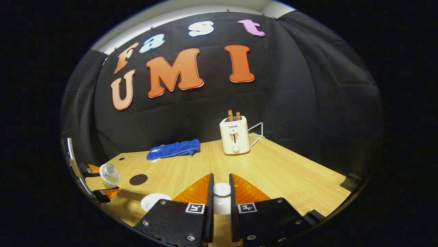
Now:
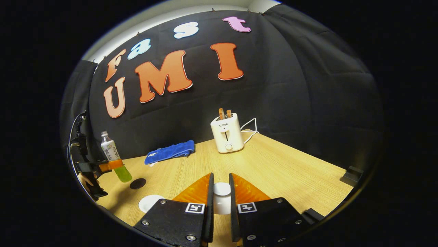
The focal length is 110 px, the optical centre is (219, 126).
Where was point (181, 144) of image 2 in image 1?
[186, 142]
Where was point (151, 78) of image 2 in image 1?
[162, 73]
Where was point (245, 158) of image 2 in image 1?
[251, 161]
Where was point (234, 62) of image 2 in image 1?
[246, 65]
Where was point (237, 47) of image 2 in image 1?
[250, 50]
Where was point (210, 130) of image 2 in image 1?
[218, 131]
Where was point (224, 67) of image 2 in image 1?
[236, 69]
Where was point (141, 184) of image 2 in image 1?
[142, 180]
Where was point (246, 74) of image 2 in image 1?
[257, 79]
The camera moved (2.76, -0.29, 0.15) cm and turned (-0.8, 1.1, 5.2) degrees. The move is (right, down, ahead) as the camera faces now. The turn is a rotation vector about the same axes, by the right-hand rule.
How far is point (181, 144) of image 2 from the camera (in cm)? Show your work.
Match in image 1: (186, 142)
Lens distortion: small
Without the rotation = (186, 142) rotated by (0.8, -1.1, -5.2) degrees = (185, 144)
Shift in x = 185 - 181 = 4 px, too small to triangulate
Depth ~ 61.0 cm
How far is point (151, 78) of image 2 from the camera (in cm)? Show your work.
Match in image 1: (162, 73)
Lens distortion: too large to triangulate
Depth ~ 52.8 cm
